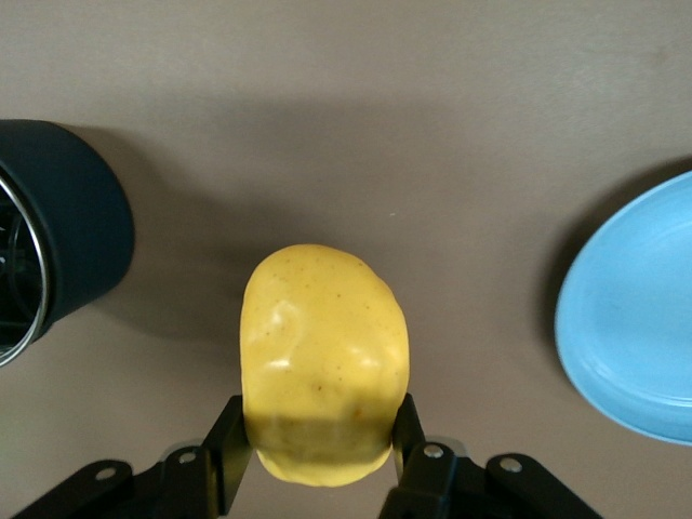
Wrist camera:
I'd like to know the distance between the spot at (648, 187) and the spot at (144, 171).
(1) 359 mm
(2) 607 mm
(1)
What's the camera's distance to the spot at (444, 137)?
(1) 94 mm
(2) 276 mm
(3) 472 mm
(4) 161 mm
(2)
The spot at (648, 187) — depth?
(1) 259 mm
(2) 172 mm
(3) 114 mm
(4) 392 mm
(1)
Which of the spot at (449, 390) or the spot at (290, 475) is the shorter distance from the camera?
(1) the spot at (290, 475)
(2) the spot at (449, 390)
(1)
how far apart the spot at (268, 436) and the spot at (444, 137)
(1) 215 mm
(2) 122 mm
(1)
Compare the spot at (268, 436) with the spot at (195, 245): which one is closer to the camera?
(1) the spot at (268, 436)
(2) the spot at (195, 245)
(1)
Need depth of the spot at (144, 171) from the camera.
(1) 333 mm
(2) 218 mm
(1)
